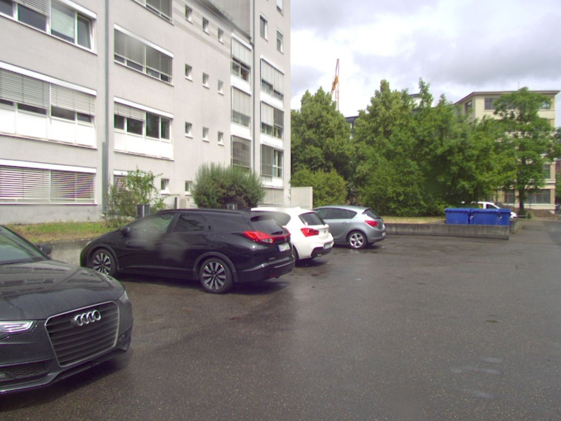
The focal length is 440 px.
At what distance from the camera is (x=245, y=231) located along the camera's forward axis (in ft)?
24.2

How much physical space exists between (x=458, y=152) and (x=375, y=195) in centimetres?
550

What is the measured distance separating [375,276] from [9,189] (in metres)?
12.0

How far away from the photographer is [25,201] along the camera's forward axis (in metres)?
14.4

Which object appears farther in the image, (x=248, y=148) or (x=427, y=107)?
(x=427, y=107)

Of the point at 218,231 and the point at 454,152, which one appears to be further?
the point at 454,152

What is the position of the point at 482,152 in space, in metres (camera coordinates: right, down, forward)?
(12.41, -3.49, 27.67)

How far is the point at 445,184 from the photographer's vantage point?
27073 mm

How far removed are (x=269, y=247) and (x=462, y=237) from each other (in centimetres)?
1365

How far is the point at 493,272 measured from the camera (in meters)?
10.1

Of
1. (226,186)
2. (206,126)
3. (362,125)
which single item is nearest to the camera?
(226,186)

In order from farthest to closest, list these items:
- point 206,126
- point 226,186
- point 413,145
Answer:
point 413,145 → point 206,126 → point 226,186

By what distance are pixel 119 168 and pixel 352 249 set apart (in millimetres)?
10390

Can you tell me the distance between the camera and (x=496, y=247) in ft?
52.8

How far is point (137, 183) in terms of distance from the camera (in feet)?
55.0

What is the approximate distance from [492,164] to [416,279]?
72.3ft

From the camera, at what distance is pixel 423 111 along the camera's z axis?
96.1ft

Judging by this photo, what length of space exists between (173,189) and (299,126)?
2740 centimetres

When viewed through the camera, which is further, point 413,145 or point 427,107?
point 427,107

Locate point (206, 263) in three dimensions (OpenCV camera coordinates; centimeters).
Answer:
(-132, 91, 764)

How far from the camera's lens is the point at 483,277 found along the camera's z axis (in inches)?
366

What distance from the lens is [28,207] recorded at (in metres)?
14.4

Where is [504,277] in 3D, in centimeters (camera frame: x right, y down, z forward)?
(452, 132, 915)
